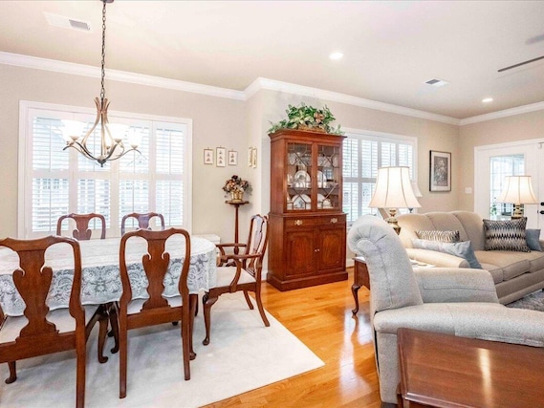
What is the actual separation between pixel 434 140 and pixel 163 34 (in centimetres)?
502

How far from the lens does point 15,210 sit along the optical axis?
3.21 metres

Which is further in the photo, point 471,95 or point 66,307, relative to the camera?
point 471,95

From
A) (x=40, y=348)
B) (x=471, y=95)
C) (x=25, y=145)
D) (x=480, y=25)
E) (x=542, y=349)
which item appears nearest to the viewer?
(x=542, y=349)

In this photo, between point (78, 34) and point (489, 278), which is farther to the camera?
point (78, 34)

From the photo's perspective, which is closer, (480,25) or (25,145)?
(480,25)

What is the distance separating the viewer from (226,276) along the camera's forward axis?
8.41 ft

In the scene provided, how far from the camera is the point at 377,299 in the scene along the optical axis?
5.21 ft

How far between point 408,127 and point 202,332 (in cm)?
479

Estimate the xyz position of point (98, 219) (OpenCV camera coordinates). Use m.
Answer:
(-2.17, 0.19, 3.62)

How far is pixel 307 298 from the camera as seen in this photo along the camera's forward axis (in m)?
3.38

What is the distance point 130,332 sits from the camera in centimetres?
253

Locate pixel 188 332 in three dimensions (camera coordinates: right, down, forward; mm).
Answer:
(-572, 879, 1993)

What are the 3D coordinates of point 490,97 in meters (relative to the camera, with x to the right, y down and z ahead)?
(3.39, -1.64, 4.57)

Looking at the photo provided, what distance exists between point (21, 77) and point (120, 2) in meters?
1.87

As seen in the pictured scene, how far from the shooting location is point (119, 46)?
2.95 m

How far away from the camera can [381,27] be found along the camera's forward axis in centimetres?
264

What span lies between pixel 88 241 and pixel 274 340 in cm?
182

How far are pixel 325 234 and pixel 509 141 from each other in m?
3.97

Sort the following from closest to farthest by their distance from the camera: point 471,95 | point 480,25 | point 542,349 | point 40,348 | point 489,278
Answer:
point 542,349
point 40,348
point 489,278
point 480,25
point 471,95

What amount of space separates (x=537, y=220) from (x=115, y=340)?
20.5 feet

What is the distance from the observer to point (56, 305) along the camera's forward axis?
1.70 metres

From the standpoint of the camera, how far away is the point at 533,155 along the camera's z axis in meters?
4.92
